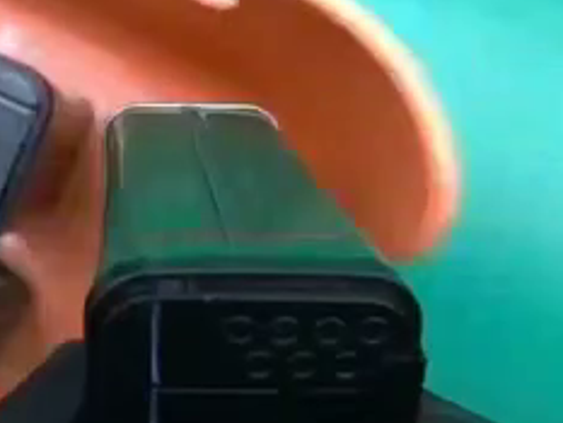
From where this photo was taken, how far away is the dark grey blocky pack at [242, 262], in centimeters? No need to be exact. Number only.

8

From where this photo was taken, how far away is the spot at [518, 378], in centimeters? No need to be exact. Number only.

24

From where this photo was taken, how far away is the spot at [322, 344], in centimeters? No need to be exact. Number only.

8

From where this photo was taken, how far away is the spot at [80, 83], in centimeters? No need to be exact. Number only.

20

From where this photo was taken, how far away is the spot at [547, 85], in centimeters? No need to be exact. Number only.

23

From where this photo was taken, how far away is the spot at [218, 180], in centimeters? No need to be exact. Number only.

10

